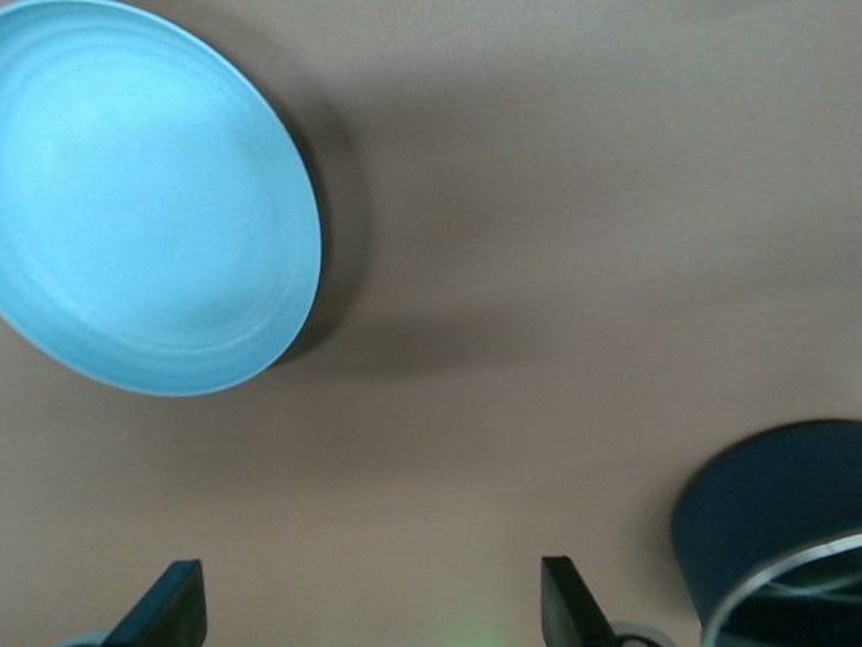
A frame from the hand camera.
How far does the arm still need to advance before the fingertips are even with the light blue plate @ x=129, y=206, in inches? Roughly 6.1 in.
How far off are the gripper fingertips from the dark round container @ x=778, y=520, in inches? Roughly 9.3 in.
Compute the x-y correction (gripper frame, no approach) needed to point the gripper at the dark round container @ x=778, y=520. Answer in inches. Right 7.8 in, down 1.5 in.
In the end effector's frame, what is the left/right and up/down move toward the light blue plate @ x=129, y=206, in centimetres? Left 13.8 cm, up 12.3 cm.
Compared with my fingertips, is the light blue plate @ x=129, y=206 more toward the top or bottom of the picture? Top.
